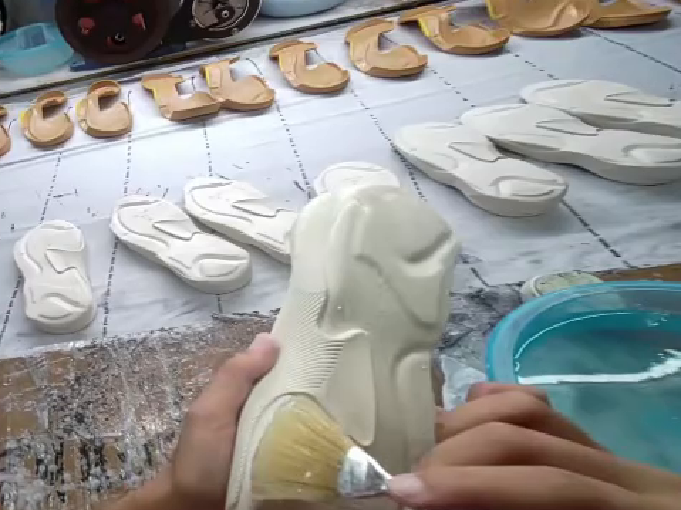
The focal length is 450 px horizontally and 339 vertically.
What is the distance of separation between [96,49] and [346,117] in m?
0.540

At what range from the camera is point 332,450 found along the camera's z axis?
175 mm

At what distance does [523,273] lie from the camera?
0.588 m

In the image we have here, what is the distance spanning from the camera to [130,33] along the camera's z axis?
0.836 meters

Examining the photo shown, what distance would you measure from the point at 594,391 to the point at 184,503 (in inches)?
13.45

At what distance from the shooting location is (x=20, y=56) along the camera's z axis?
0.889m

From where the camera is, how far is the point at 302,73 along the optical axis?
34.84 inches

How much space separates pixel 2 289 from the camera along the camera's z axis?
467mm

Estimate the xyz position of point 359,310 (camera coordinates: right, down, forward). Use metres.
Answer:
(0.006, 0.032, 0.219)

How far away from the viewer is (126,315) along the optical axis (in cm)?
46.2

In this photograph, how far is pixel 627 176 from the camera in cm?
69.7

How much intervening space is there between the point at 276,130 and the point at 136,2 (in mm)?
448

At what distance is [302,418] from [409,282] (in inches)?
3.80

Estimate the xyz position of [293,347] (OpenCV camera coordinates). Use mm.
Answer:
(-19, 52, 204)

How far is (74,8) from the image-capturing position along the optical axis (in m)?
0.735

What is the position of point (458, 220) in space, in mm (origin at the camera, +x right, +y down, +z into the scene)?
(118, -50, 641)
